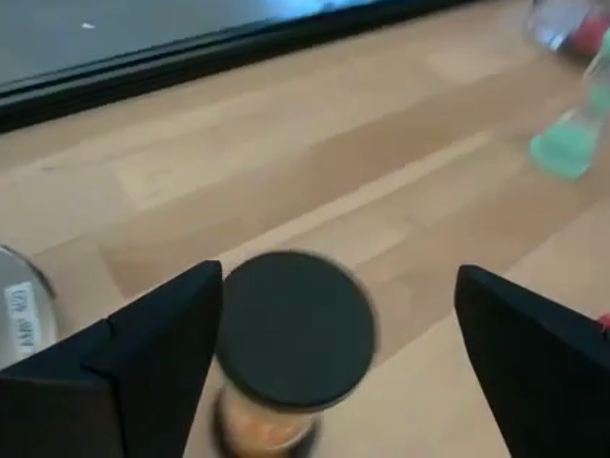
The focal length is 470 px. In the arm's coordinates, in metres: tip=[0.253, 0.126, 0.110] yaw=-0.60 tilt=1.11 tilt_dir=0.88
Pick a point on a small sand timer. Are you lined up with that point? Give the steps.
Small sand timer: at (297, 333)
Where the gripper would land if lowered vertically: (314, 333)
Offset right in the picture ~ -0.004 m
Offset up in the picture ~ -0.001 m
Picture right, in the arm's axes = (cos(yaw), sin(yaw)) = (cos(-0.60), sin(-0.60)) = (0.825, -0.565)
Picture up, in the arm's axes = (-sin(yaw), cos(yaw)) = (0.565, 0.825)
Move = offset right * picture right + offset up * picture up = -0.004 * (0.825, -0.565) + (-0.001) * (0.565, 0.825) = (-0.004, 0.001) m
Target = tip + move = (0.253, 0.126) + (-0.004, 0.001) = (0.249, 0.127) m
Distance to move = sqrt((-0.004)**2 + 0.001**2) = 0.004 m
Lined up (within 0.02 m)? 0.004 < 0.02, so yes
